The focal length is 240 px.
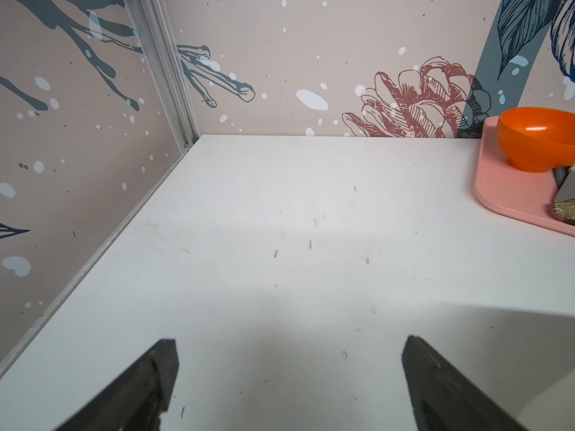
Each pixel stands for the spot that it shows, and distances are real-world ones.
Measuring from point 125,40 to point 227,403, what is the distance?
19.11 inches

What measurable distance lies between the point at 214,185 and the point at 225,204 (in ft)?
0.16

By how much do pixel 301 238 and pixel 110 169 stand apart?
0.31 m

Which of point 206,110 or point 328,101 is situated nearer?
point 328,101

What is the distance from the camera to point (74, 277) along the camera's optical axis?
1.067 feet

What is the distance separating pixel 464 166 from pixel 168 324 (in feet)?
1.42

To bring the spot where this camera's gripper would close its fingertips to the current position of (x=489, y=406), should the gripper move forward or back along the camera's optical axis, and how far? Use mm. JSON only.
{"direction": "back", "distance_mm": 34}

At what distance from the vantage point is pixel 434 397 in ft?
0.26

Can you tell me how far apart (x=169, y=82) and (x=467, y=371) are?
568mm

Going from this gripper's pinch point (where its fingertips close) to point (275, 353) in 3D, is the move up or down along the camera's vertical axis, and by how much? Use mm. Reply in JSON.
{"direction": "down", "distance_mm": 57}

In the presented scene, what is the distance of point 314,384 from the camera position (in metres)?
0.18

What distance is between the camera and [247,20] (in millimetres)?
406

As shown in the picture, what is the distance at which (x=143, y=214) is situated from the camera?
0.33 m

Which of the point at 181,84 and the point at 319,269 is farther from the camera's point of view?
the point at 181,84

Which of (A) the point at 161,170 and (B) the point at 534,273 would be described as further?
(A) the point at 161,170

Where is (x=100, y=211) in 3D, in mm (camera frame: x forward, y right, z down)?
(359, -275, -7)

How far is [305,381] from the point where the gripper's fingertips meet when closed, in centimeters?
11.2

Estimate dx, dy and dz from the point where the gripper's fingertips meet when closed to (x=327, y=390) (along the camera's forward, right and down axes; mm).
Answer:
(83, 28, 71)

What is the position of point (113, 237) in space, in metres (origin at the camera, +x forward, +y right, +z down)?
(0.375, -0.268, 0.031)

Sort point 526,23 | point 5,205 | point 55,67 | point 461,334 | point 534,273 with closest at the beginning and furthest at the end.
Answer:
1. point 461,334
2. point 534,273
3. point 5,205
4. point 55,67
5. point 526,23

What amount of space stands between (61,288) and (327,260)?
0.34m

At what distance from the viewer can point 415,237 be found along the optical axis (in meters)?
0.27

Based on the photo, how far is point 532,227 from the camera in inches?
10.70

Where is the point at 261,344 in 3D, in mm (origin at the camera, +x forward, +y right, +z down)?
(204, -22, 101)

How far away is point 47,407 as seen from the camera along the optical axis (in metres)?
0.18

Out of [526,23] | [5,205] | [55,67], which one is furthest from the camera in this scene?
[526,23]

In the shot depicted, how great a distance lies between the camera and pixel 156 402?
0.08 metres
